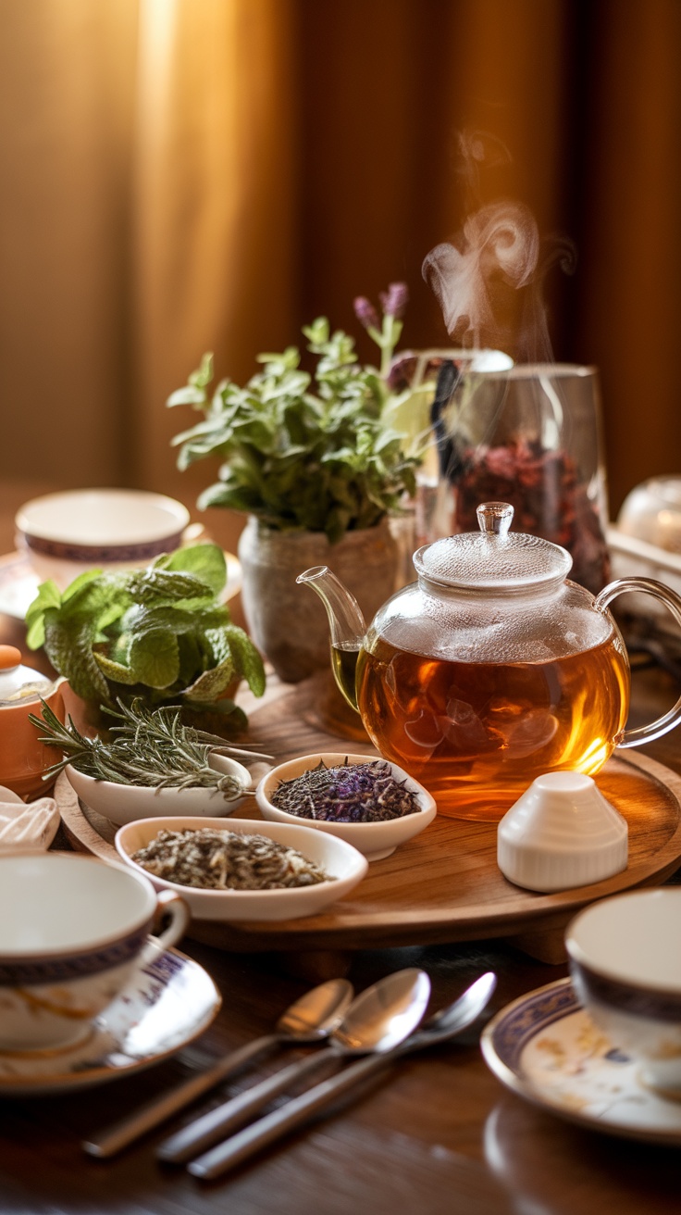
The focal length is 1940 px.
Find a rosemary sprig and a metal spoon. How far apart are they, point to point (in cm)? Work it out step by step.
Rosemary sprig: at (143, 751), depth ≈ 87.1 cm
Metal spoon: at (342, 1083), depth ≈ 68.3 cm
Difference across the image ≈ 13.6 cm
Depth difference = 87.1 - 68.3 = 18.8 cm
Distance = sqrt(difference across the image^2 + depth difference^2) = sqrt(13.6^2 + 18.8^2) = 23.2 cm
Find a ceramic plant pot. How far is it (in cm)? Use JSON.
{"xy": [294, 604], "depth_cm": 104.5}
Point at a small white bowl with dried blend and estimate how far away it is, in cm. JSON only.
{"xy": [241, 865], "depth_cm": 77.1}
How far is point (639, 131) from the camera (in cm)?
167.3
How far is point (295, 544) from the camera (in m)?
1.032
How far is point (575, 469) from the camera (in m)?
1.083
